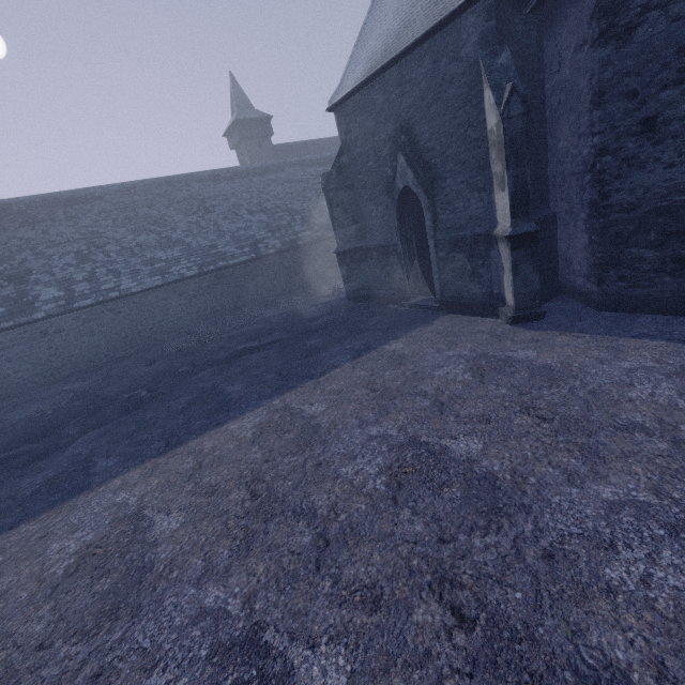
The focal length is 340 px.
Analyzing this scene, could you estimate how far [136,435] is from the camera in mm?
8414

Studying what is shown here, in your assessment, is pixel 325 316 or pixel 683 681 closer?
pixel 683 681

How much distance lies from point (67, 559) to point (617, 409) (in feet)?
27.9

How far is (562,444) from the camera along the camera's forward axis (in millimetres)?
4809

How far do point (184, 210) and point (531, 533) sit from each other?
23.5 meters

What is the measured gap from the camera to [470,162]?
9.39m

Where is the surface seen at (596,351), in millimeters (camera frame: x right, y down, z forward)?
(5103, 183, 6875)

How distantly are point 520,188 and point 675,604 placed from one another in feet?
25.6

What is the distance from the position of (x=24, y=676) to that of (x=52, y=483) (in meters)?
4.56

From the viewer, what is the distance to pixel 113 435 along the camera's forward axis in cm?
873

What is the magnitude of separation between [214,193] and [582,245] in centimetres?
2174

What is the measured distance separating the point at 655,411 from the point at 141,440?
9862mm

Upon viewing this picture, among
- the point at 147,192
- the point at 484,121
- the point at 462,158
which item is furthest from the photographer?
the point at 147,192

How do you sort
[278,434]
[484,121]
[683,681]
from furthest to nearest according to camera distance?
1. [484,121]
2. [278,434]
3. [683,681]

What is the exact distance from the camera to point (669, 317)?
746 centimetres

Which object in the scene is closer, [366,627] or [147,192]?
[366,627]

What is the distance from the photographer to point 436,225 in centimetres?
1111

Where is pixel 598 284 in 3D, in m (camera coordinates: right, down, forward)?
(6.28, -1.43, 8.39)

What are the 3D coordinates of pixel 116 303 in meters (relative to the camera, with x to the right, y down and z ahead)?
(-11.22, -1.94, 16.97)

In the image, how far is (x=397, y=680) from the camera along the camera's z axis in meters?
2.85

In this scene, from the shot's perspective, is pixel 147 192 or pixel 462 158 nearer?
pixel 462 158

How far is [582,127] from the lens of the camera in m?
7.85

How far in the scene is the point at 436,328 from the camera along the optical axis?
10305 mm
